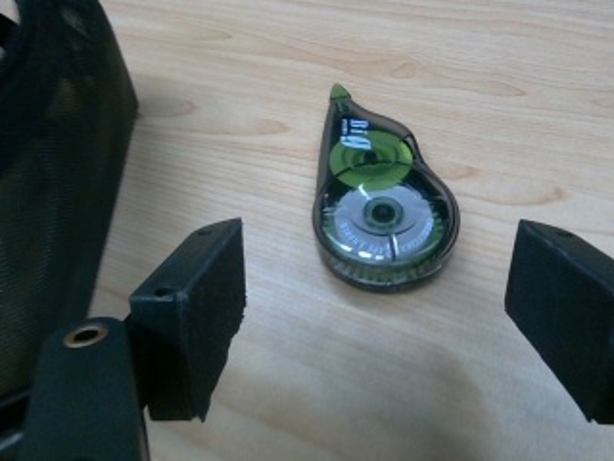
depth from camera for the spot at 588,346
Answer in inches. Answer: Approximately 2.7 in.
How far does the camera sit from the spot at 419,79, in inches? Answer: Approximately 7.9 in.
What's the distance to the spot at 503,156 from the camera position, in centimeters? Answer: Approximately 16.6 cm.
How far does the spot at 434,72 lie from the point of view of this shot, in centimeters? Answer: Approximately 20.4 cm.
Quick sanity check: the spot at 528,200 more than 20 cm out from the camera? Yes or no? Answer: No.
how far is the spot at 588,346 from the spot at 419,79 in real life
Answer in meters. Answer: Approximately 0.162 m.
